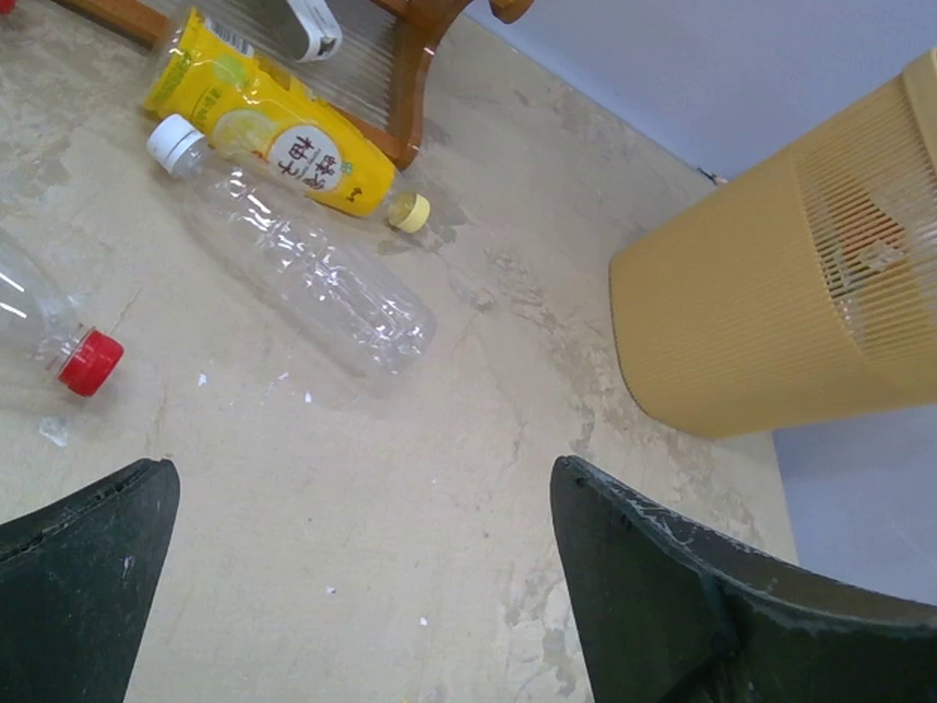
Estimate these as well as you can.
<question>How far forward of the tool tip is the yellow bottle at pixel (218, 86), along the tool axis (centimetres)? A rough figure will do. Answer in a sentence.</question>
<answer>In the gripper's forward direction, the gap from the tips to the yellow bottle at pixel (218, 86) measures 30 centimetres.</answer>
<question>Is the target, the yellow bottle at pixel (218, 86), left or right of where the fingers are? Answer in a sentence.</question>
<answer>For alignment with the yellow bottle at pixel (218, 86), the direction of travel is left.</answer>
